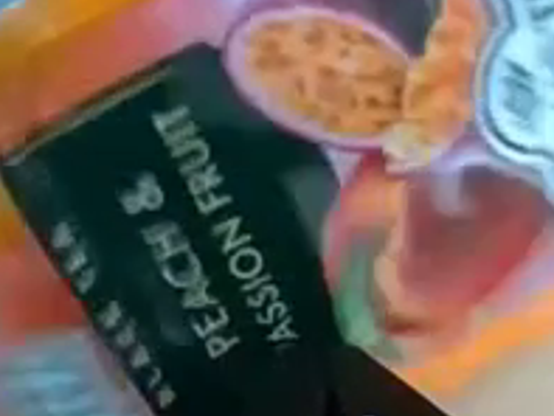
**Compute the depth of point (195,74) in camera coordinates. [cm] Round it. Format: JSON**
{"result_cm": 9}

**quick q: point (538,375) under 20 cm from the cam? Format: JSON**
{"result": true}

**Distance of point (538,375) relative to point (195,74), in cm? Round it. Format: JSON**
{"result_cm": 6}

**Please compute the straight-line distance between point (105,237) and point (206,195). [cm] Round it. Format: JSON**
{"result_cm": 1}

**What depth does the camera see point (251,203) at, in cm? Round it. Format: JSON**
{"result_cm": 10}

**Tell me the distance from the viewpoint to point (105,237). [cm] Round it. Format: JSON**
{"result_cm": 9}

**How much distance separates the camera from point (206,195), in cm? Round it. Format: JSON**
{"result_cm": 9}

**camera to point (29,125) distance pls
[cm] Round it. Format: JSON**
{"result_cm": 9}

